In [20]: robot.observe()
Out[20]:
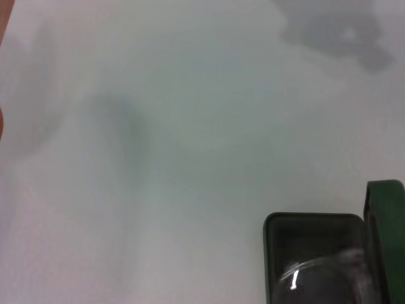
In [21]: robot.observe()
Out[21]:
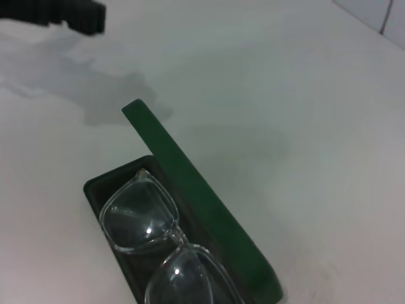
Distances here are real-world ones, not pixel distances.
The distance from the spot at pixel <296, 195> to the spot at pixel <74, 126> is 19.4 centimetres.
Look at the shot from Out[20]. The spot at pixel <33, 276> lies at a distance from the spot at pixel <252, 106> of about 18.4 centimetres.
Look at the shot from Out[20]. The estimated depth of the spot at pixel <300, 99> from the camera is 28.7 centimetres.
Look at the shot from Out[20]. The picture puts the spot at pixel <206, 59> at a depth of 30.2 centimetres.
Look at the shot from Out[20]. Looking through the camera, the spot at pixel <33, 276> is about 23.4 centimetres away.
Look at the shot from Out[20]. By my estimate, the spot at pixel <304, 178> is 26.0 centimetres from the camera.
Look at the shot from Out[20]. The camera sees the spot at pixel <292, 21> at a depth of 31.9 centimetres.
